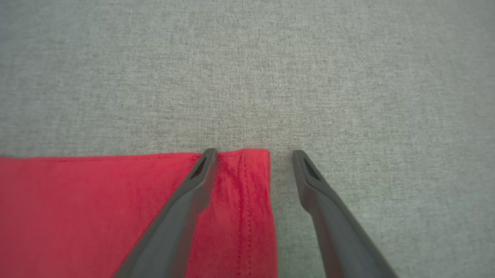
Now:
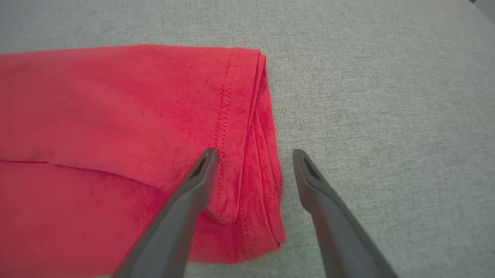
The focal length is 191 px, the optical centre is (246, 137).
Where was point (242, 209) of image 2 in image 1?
moved
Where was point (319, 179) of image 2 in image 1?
on the gripper
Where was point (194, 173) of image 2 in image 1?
on the gripper
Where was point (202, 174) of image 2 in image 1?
on the gripper
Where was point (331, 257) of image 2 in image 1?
on the gripper
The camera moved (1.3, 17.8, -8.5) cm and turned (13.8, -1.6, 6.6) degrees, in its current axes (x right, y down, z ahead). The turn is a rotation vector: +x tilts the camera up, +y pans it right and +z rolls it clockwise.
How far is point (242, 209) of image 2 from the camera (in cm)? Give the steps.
Match in image 1: it moved, so can't triangulate
Estimated depth ≈ 9.3 cm
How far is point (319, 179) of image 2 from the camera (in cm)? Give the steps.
Match in image 1: it moves with the camera, so can't triangulate
Estimated depth ≈ 8.2 cm
